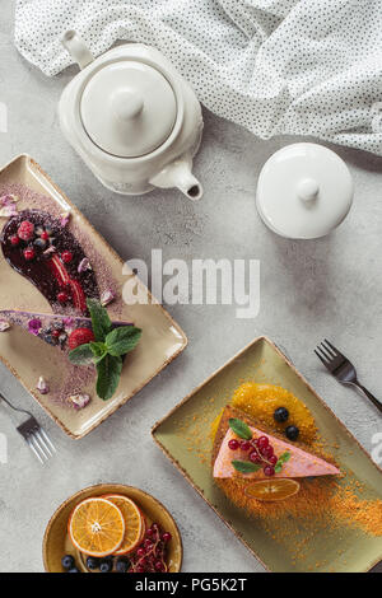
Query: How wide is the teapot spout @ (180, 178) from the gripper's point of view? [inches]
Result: 1.2
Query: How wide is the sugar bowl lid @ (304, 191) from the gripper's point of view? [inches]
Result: 3.8
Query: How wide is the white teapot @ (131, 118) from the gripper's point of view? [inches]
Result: 4.7
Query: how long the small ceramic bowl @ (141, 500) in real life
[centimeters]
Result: 13.9
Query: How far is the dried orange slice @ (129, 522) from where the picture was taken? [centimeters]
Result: 100.1
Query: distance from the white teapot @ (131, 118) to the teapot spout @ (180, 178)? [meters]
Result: 0.075
